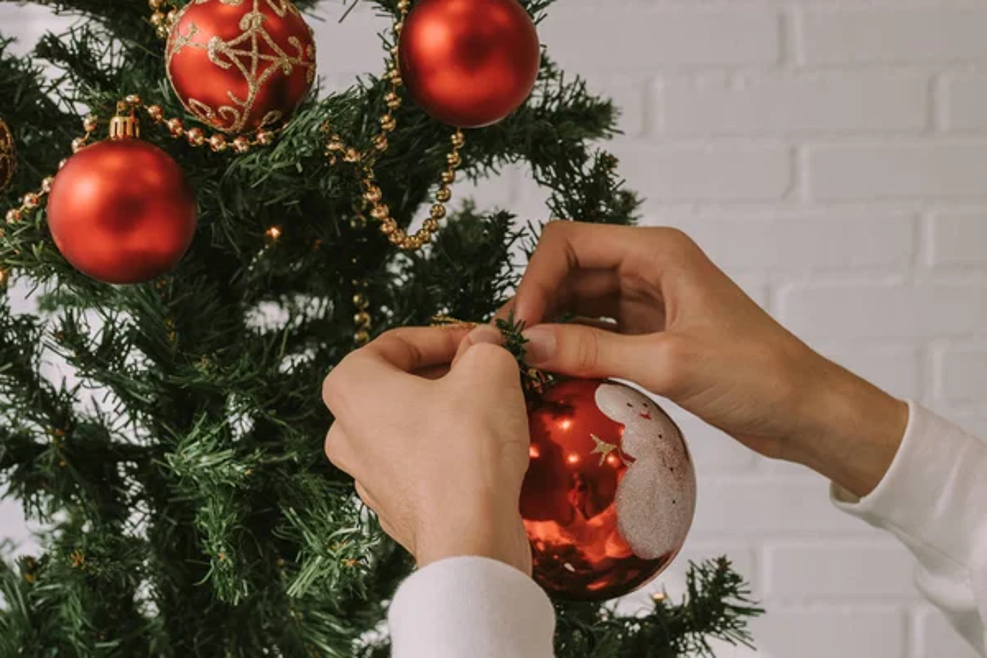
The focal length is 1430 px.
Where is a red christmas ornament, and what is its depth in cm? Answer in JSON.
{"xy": [604, 491], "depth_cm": 63.8}
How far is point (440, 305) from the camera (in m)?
0.791
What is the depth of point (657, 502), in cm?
64.7
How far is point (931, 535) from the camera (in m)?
0.776
